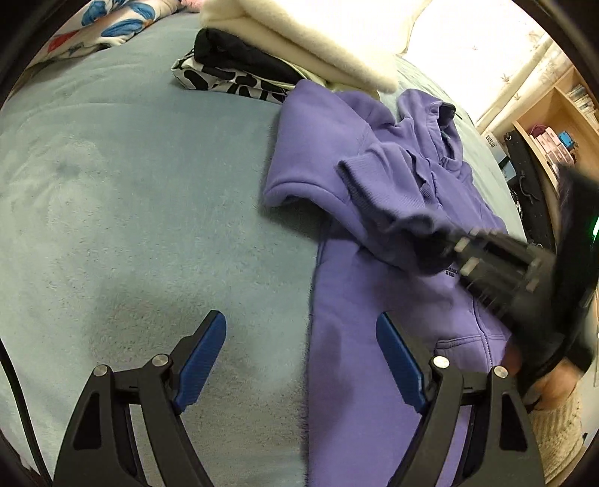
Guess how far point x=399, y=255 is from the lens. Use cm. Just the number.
17.7
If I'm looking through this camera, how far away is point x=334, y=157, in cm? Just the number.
16.6
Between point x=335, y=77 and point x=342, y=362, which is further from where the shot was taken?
point x=335, y=77
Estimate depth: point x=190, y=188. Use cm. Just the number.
16.4
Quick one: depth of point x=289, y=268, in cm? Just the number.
17.0
